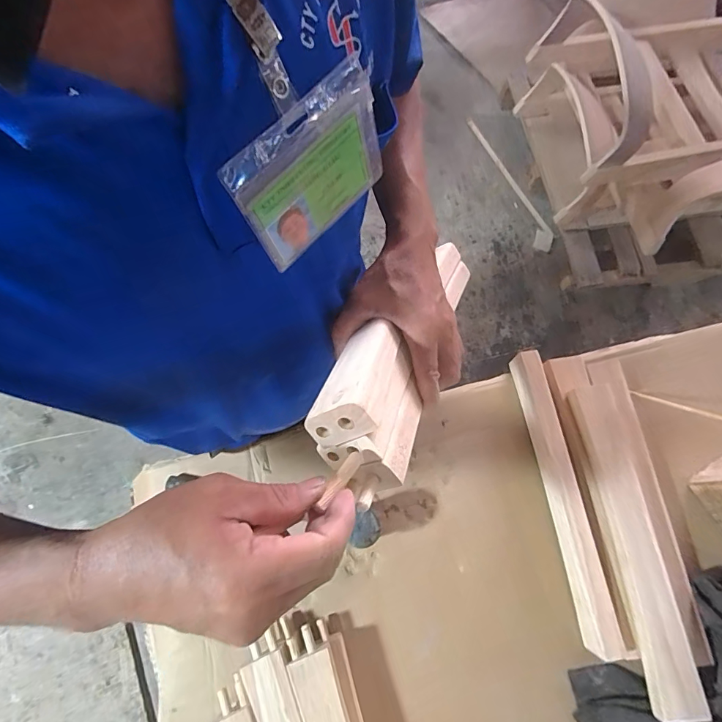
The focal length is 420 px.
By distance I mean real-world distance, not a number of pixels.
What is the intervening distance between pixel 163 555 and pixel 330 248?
219 mm

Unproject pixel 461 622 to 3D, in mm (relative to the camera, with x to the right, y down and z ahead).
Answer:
(128, 333, 536)

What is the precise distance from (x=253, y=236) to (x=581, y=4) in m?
1.423

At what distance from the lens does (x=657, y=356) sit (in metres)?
0.637

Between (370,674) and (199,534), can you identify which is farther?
(370,674)

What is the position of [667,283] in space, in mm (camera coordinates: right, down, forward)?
(1140, -290, 1564)

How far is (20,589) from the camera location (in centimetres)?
21.6

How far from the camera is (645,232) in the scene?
1248mm

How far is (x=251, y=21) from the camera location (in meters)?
0.174

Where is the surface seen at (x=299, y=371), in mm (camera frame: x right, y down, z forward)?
(-58, 10, 395)

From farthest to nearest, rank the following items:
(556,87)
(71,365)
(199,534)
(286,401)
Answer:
(556,87) → (286,401) → (71,365) → (199,534)

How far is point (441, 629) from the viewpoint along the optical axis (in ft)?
1.746

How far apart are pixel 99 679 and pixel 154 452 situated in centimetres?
80.5

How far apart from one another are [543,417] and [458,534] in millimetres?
194

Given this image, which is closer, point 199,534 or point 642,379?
point 199,534

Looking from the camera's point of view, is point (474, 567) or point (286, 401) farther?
point (474, 567)

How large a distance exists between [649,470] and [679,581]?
0.129m

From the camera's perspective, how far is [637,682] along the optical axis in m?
0.488

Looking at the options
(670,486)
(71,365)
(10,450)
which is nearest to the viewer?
(71,365)

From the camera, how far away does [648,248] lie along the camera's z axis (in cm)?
125.5

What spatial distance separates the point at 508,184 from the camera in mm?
1701

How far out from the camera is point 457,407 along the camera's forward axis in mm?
609

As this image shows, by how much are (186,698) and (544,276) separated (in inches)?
62.42
